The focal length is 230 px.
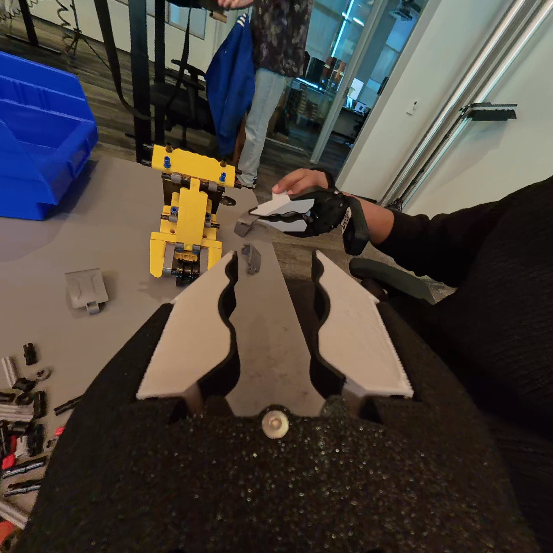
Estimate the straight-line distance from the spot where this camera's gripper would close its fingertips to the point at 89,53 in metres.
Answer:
6.024

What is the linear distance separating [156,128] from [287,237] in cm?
161.9

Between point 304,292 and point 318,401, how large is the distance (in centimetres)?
25.1

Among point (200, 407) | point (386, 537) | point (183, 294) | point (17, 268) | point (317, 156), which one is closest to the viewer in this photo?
point (386, 537)

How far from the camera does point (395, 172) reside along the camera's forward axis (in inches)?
112.69

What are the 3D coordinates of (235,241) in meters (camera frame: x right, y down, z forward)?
(-0.061, -0.051, 0.344)

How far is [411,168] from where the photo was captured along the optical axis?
8.580 ft

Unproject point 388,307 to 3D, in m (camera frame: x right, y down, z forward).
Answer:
(0.044, 0.012, 0.091)

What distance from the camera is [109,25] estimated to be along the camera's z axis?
0.966 metres

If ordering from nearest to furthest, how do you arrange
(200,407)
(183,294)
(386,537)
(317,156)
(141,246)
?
(386,537)
(200,407)
(183,294)
(141,246)
(317,156)

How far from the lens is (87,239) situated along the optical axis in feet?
0.842

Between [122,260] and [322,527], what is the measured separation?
0.283m

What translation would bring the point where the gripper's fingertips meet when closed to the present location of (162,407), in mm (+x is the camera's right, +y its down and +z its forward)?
(-29, 48, -94)

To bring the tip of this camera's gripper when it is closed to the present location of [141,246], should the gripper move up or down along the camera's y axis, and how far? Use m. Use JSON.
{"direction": "up", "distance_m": 0.021}

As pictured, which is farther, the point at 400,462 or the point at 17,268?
the point at 17,268

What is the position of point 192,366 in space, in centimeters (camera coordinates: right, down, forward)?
(-2.5, 2.6, 6.8)

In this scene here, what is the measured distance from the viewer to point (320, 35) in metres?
4.945

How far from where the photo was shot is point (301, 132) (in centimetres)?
497.3

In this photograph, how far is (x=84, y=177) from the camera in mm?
332

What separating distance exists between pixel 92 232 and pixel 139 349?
10.44 inches

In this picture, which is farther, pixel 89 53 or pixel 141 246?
pixel 89 53

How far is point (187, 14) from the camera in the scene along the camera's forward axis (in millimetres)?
4859

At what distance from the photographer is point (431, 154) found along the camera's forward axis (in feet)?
7.559

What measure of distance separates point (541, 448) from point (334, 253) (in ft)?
5.811

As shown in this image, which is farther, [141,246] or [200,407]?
[141,246]

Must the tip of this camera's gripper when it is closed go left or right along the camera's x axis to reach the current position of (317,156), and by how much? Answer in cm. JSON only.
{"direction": "right", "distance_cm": 65.2}

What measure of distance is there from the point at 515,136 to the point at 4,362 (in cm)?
296.4
